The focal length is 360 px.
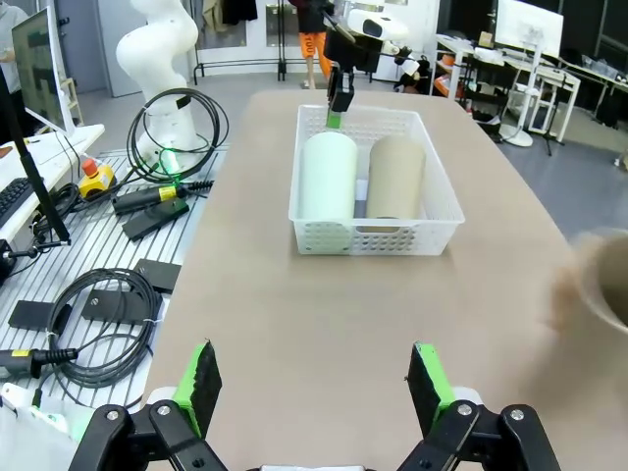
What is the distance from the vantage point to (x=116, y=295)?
0.565 m

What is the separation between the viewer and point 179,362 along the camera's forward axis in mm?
344

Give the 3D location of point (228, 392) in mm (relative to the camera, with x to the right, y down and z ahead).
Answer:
(-85, 143, 323)

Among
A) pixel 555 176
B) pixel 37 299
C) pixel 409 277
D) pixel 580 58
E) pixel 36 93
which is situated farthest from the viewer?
pixel 580 58

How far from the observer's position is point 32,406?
35.4cm

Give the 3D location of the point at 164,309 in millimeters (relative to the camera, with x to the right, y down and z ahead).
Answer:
(-256, 106, 564)

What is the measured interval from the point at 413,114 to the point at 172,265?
0.516m

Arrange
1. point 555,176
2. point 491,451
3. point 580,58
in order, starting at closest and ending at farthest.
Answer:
point 491,451 → point 555,176 → point 580,58

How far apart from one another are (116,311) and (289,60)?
381.9cm

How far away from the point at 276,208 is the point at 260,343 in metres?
0.235

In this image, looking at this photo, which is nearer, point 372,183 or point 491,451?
point 491,451

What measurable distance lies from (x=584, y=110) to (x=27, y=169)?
5837 millimetres

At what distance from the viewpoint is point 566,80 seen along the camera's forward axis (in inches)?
95.52

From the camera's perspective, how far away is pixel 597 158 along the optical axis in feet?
8.904

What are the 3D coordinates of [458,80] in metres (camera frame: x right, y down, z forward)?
(1.220, -1.413, 2.643)

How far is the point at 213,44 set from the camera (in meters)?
3.480

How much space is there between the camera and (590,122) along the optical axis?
3.488m

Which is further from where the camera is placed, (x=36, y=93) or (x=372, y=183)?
(x=36, y=93)

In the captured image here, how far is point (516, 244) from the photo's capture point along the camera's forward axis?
1.593ft

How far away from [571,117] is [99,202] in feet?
16.221

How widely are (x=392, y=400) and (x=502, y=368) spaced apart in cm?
13.3

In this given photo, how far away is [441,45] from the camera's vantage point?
2969 millimetres

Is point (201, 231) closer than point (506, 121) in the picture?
Yes
